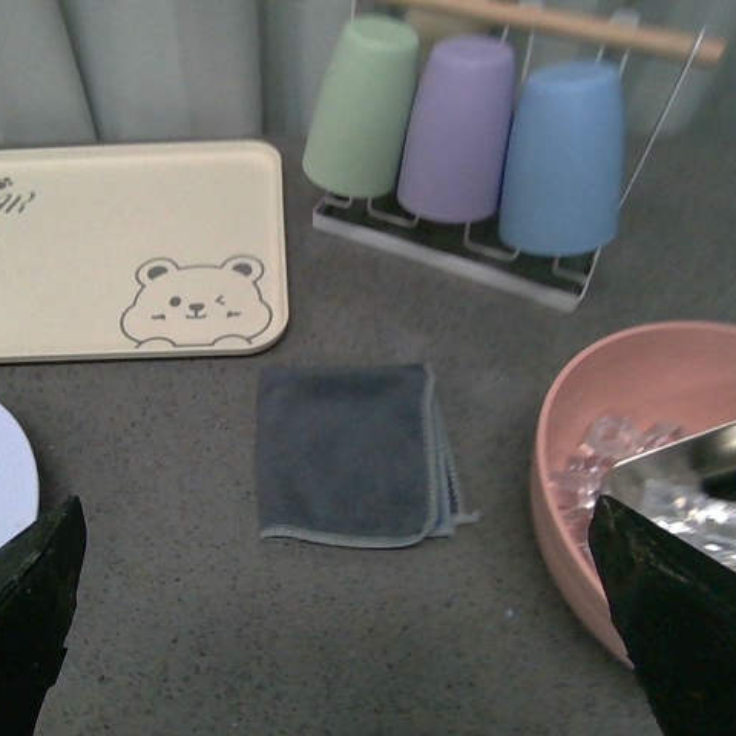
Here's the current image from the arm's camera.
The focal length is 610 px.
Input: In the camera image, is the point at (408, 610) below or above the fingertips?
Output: below
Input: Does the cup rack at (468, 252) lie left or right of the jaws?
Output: right
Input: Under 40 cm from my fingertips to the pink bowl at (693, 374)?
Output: yes
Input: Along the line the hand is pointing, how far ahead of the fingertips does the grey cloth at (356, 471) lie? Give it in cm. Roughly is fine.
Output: 22
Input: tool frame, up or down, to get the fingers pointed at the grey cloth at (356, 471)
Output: down
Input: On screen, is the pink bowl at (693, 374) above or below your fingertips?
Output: above
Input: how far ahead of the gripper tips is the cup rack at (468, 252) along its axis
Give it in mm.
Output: 406
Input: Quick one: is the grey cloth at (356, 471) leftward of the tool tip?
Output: no
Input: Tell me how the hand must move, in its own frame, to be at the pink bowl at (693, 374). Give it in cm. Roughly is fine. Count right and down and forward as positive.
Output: 23, 10, 22
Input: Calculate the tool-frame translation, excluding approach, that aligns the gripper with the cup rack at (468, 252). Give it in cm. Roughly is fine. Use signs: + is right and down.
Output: 15, 9
